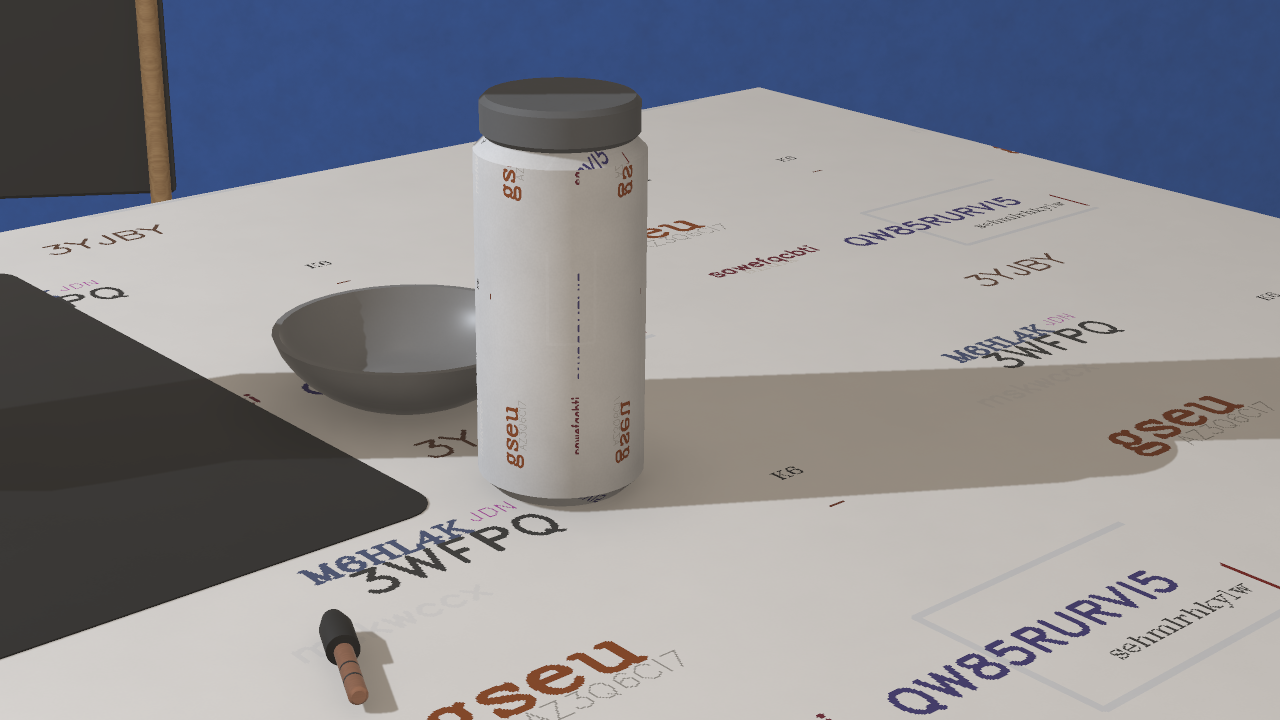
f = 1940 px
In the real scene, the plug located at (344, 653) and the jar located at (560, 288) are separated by 160 mm, point to point.
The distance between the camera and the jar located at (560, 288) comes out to 696 mm.
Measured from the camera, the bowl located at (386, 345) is 870 mm away.
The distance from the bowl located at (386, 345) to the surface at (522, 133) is 215 mm.
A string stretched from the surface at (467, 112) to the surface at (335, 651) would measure 3248 mm.
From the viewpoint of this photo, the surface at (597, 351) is 708 mm away.
